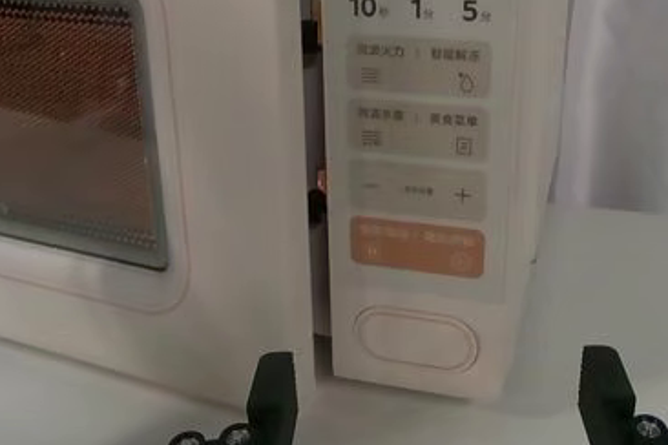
Operator: Estimate the physical length of the button at (398, 336) from the picture. [m] Return JSON.
Robot: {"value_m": 0.057}
Operator: How far away from the viewer does the button at (398, 336) sit? [m] Return JSON.
Robot: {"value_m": 0.331}
